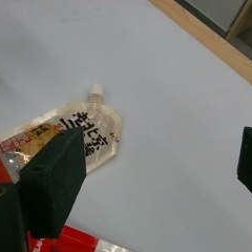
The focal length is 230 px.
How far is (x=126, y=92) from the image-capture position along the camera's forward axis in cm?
33.1

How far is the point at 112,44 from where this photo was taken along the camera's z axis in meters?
0.379

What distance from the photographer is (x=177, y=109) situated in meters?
0.328

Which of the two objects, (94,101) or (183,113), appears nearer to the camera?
(94,101)

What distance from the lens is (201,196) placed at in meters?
0.266

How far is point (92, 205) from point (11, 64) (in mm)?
226

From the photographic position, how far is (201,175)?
0.281 m

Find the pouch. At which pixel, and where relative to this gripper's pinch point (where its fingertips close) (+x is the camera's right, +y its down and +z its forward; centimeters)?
[37,141], offset (-11.3, 1.0, 14.4)

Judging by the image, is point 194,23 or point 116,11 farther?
point 194,23

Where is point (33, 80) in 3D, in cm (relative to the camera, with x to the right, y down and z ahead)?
(-12.5, -6.2, 31.9)

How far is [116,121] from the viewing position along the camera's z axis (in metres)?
0.295

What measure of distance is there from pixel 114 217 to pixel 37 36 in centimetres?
29.4

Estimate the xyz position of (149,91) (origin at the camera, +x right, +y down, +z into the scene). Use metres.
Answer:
(0.036, -0.051, 0.339)

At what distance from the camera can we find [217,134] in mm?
316

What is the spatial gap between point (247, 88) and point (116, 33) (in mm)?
244

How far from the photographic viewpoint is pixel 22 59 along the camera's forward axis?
33.5 centimetres

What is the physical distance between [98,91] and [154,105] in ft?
0.274

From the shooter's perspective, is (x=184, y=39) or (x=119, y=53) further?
(x=184, y=39)
